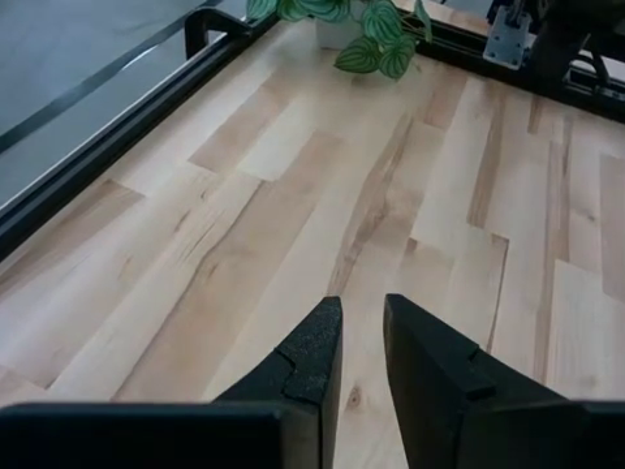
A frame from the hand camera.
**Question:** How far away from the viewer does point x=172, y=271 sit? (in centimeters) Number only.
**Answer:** 32.4

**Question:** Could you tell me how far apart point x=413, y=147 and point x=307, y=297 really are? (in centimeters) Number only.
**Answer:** 22.2

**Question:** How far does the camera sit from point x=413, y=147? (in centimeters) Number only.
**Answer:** 45.3

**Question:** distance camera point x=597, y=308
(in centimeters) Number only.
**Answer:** 35.0

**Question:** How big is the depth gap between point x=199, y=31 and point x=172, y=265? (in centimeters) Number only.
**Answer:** 18.4

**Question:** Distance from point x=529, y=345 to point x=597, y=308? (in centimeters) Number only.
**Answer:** 8.3

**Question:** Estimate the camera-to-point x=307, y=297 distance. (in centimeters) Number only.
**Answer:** 32.4

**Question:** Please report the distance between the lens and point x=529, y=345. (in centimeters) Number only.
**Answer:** 32.1

